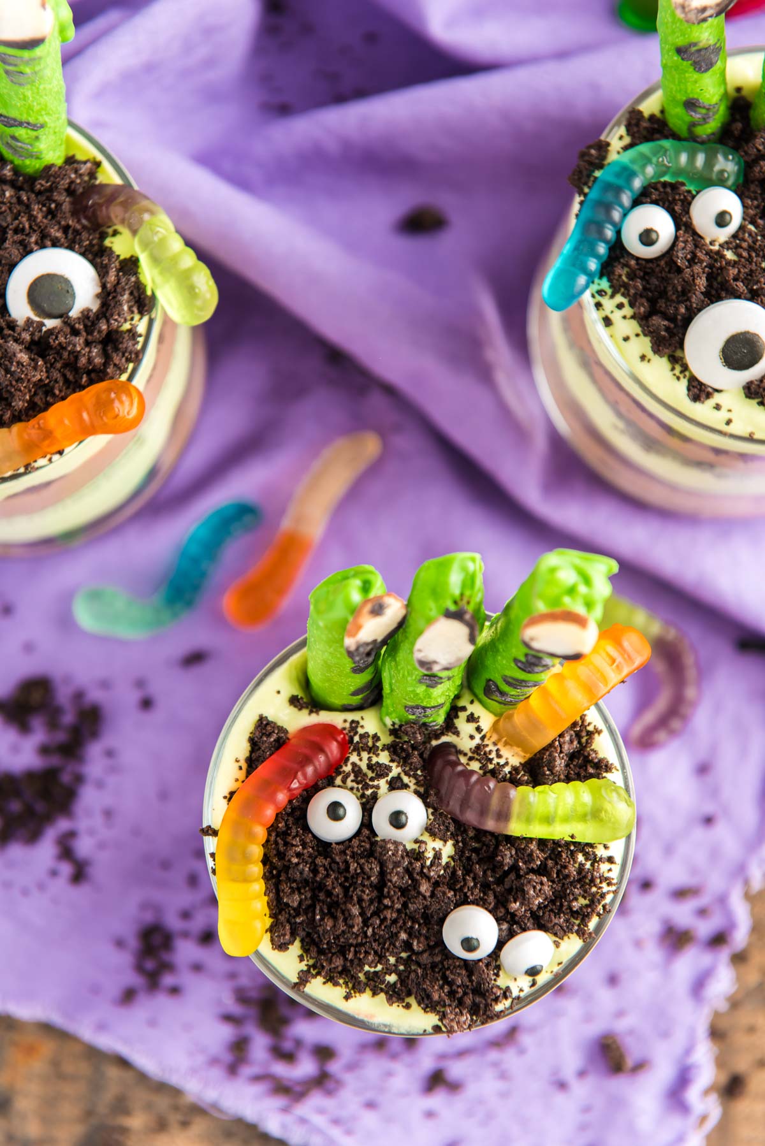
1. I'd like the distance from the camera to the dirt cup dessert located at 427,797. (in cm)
Close to 30.8 cm.
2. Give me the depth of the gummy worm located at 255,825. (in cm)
About 29.1 cm.
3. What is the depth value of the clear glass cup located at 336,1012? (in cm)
It's 31.0 cm away.
